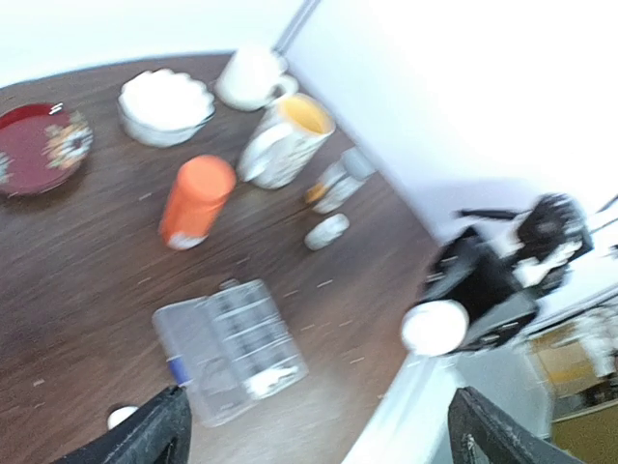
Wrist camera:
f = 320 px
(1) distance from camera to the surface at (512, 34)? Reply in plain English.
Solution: Looks like 49.2 cm.
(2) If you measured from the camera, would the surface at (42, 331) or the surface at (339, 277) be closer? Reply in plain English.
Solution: Should be the surface at (42, 331).
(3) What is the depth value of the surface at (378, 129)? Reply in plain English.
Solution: It's roughly 76.3 cm from the lens.
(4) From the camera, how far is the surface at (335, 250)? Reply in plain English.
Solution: Around 51.2 cm.
